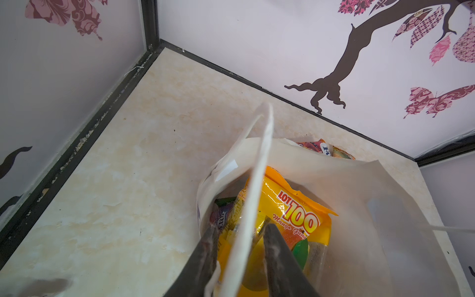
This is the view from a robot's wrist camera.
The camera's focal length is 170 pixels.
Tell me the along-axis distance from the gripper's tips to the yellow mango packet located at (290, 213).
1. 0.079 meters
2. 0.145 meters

1. 0.079 meters

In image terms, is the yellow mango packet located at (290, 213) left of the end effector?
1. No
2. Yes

1. No

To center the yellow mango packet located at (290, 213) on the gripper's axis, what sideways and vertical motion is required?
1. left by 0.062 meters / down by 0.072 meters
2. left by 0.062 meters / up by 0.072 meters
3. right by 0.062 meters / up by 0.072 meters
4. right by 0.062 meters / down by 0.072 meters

4. right by 0.062 meters / down by 0.072 meters

